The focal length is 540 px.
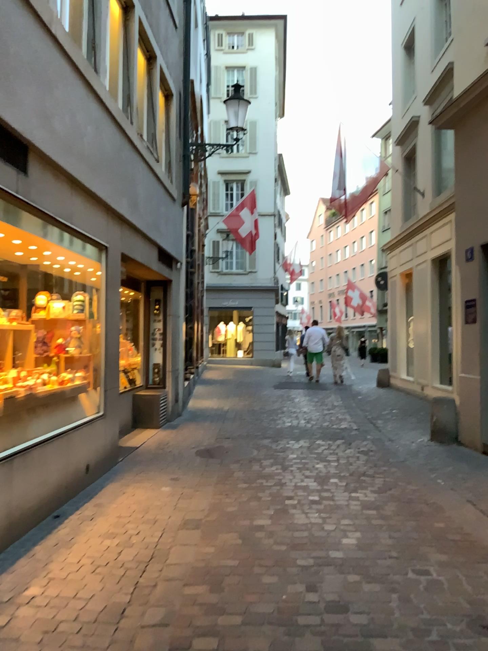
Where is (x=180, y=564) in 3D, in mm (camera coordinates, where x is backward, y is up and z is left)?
(-3170, -1432, 364)

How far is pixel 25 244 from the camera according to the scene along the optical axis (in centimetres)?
437

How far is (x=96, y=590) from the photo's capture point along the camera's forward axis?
2855 mm

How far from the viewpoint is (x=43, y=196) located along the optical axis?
12.4 ft

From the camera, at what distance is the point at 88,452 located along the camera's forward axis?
4.96m

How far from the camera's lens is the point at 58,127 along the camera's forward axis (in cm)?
397

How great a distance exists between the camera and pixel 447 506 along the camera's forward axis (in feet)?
14.1

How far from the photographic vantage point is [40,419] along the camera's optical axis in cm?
403

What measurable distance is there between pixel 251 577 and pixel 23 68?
3339mm

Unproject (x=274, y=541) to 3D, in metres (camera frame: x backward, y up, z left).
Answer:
(-3.50, -1.43, -0.20)

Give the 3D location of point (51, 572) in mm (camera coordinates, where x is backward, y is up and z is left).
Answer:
(-3021, -1407, 1066)

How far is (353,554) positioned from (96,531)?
1683 mm

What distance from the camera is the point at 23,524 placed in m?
3.60

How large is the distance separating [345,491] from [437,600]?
1863mm

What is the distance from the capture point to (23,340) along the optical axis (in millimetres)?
4430

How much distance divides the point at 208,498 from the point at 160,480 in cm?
69
